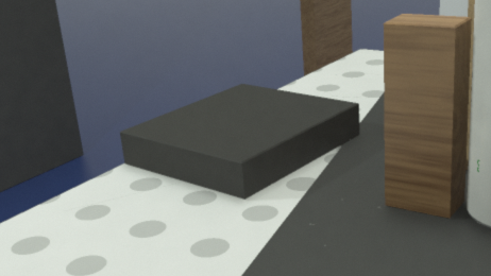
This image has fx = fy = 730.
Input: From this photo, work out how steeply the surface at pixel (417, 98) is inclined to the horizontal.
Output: 90 degrees
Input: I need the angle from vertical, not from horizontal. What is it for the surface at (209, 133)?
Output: 90 degrees
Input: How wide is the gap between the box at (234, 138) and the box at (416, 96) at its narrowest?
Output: 6.9 cm
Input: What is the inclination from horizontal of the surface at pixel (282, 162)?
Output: 90 degrees
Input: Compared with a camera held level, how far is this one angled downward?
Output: 20 degrees
